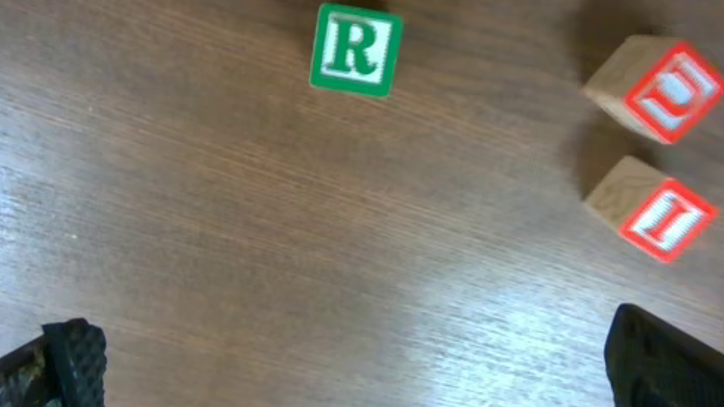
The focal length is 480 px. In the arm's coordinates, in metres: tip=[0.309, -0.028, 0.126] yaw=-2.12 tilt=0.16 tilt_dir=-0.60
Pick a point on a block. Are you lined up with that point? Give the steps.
Block: pixel (657, 85)
Where the gripper would land: (336, 161)
Error right in the image ≈ 0.121 m
Error up in the image ≈ 0.040 m
Image right, in the arm's axes = (cos(yaw), sin(yaw)) = (cos(-2.12), sin(-2.12)) = (-0.522, -0.853)
Image up, in the arm's axes = (-sin(yaw), cos(yaw)) = (0.853, -0.522)
Move = error right * image right + error up * image up = 0.121 * (-0.522, -0.853) + 0.040 * (0.853, -0.522) = (-0.029, -0.124) m
Target = tip + move = (0.309, -0.028) + (-0.029, -0.124) = (0.280, -0.152) m
Length of the move = sqrt((-0.029)^2 + (-0.124)^2) = 0.127 m
Lined up (within 0.02 m)? 0.127 >= 0.02, so no
